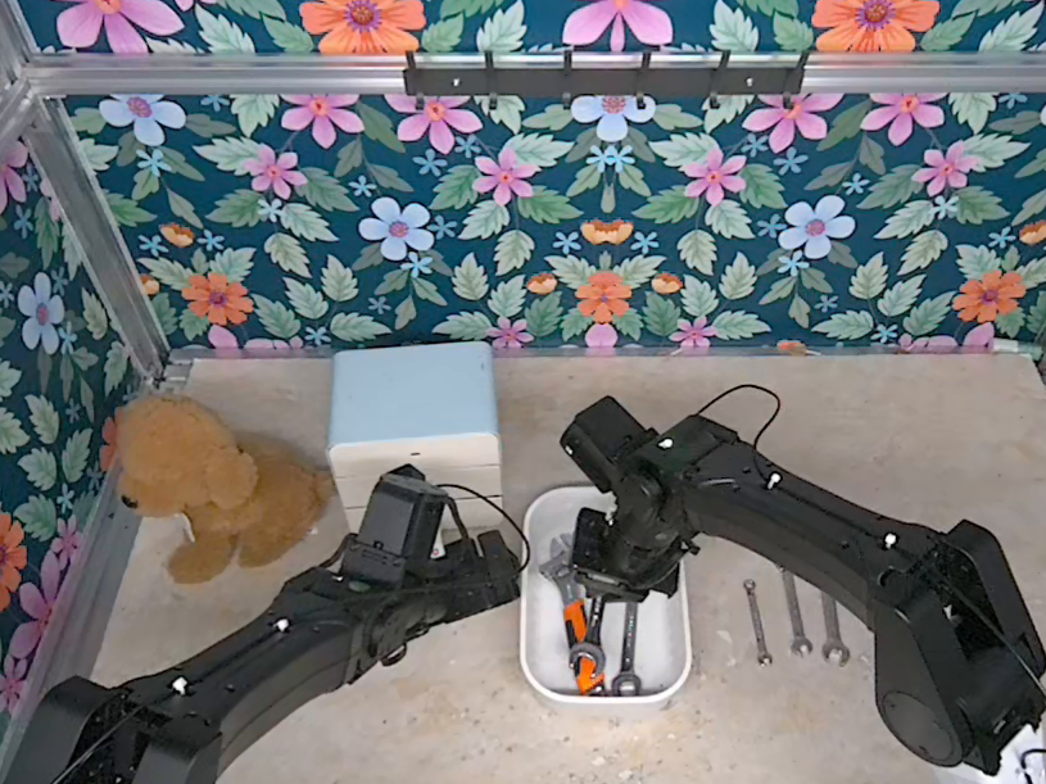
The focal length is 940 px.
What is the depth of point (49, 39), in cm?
93.9
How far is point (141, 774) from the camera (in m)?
0.45
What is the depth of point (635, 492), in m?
0.71
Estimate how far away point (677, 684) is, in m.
0.87
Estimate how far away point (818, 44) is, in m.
0.95
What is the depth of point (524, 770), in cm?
89.1
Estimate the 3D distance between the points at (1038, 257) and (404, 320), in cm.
80.0
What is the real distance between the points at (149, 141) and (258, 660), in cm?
70.8
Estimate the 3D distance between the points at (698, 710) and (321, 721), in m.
0.37
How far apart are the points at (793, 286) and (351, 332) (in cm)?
57.7
